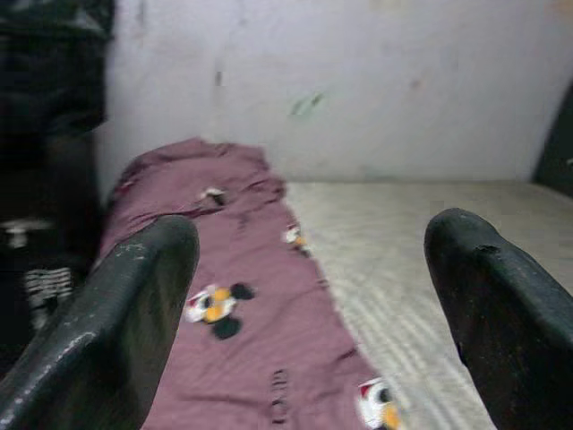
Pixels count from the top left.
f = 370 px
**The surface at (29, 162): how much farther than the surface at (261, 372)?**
Around 26.5 centimetres.

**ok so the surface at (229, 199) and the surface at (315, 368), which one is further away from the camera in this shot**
The surface at (229, 199).

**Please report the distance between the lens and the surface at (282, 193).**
Around 115.3 centimetres.

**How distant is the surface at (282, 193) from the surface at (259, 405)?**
Around 73.4 centimetres.

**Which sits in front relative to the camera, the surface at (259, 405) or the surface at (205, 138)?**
The surface at (259, 405).

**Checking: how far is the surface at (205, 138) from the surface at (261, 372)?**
Around 85.6 centimetres.

